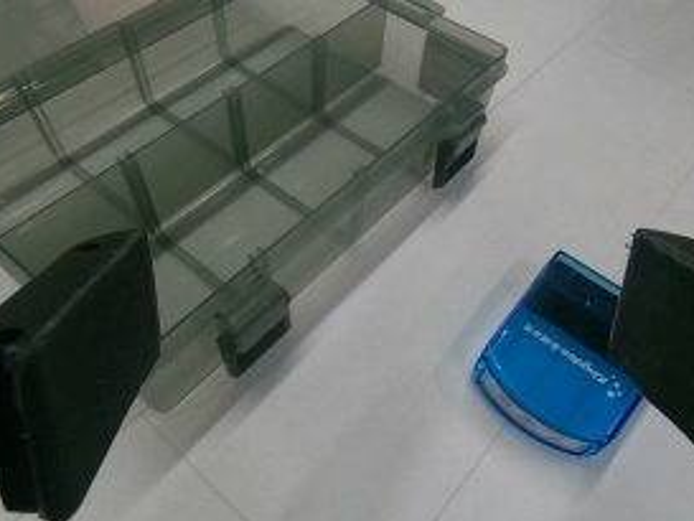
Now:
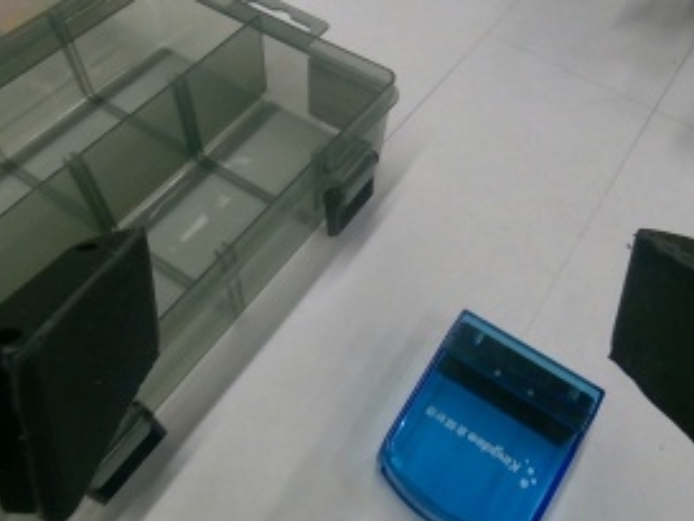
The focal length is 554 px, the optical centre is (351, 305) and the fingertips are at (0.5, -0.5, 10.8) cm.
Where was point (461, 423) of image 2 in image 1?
[555, 339]
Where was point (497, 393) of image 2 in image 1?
[587, 319]
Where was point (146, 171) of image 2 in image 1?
[271, 122]
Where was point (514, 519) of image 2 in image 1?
[598, 425]
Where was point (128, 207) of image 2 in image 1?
[256, 150]
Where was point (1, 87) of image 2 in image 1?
[166, 36]
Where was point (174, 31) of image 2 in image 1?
[299, 11]
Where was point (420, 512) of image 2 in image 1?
[510, 418]
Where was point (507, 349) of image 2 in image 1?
[596, 286]
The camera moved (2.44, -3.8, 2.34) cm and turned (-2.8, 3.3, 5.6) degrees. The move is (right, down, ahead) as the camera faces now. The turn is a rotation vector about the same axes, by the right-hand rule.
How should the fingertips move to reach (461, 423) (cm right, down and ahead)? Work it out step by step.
Match in image 1: (555, 339)
Lens distortion: small
Without the rotation = (555, 339) rotated by (2.8, -3.3, -5.6) degrees = (520, 293)
Parallax in y = 293 - 423 = -130 px
Pixels from centre = 293 - 305 = -12 px
Depth = (focal length × move down - pixels from centre × move ahead) / parallax = (554 × (-3.8) - (-12) × 2.34) / (-130) = (-2105.2 - (-28.08)) / (-130) = -2077.12 / (-130) = 16.0 cm
Right of the camera = (x - centre x) × depth / focal length = (461 - 351) × 16.0 / 554 = 3.2 cm
Down from the camera = (y - centre y) × depth / focal length = (423 - 305) × 16.0 / 554 = 3.4 cm
From the fingertips = (right, down, depth) - fingertips = (3.2, 3.4, 16.0) - (0.5, -0.5, 10.8) = (2.7, 3.9, 5.2) cm
If I closed now, would that point be between the fingertips? no
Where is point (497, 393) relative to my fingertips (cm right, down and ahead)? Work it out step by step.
Match in image 1: (587, 319)
Lens distortion: small
Without the rotation = (587, 319) rotated by (2.8, -3.3, -5.6) degrees = (549, 271)
Parallax in y = 271 - 393 = -122 px
Pixels from centre = 271 - 305 = -34 px
Depth = (focal length × move down - pixels from centre × move ahead) / parallax = (554 × (-3.8) - (-34) × 2.34) / (-122) = (-2105.2 - (-79.56)) / (-122) = -2025.64 / (-122) = 16.6 cm
Right of the camera = (x - centre x) × depth / focal length = (497 - 351) × 16.6 / 554 = 4.4 cm
Down from the camera = (y - centre y) × depth / focal length = (393 - 305) × 16.6 / 554 = 2.6 cm
From the fingertips = (right, down, depth) - fingertips = (4.4, 2.6, 16.6) - (0.5, -0.5, 10.8) = (3.9, 3.1, 5.8) cm
If I closed now, would that point be between the fingertips? no
